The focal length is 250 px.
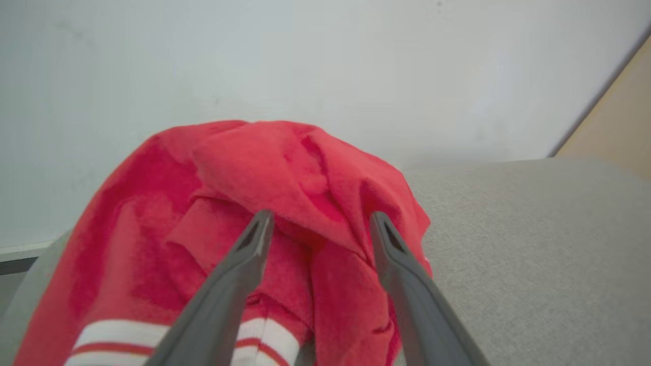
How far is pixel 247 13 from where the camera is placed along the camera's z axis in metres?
0.329

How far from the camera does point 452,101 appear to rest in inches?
21.02

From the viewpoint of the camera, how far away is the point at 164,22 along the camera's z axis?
1.006 ft

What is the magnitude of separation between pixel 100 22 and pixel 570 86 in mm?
987

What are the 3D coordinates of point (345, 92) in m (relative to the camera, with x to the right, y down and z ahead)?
(0.039, -0.203, 0.446)

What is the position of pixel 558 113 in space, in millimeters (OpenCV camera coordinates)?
(673, -257, 667)

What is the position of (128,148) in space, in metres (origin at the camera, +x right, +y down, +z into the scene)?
(-0.318, -0.089, 0.393)

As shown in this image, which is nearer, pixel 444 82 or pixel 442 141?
pixel 444 82

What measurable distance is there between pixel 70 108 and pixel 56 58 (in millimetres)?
66

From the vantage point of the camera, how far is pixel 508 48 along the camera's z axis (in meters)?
0.485

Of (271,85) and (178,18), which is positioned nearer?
(178,18)

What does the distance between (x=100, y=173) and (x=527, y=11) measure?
83.6 cm

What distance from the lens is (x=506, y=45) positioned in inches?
18.86

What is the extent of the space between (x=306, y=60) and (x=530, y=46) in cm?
49.5

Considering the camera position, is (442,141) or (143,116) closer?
(143,116)

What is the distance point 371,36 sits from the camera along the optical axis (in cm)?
39.6

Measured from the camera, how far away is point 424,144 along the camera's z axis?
591mm

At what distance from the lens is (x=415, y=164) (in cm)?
62.9

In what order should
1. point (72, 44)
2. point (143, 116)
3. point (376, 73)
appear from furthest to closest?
point (376, 73) → point (143, 116) → point (72, 44)

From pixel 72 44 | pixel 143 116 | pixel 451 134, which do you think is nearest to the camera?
pixel 72 44

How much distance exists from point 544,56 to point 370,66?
0.441 metres

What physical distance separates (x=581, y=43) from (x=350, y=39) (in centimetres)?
59.5

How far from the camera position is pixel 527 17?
45.0cm
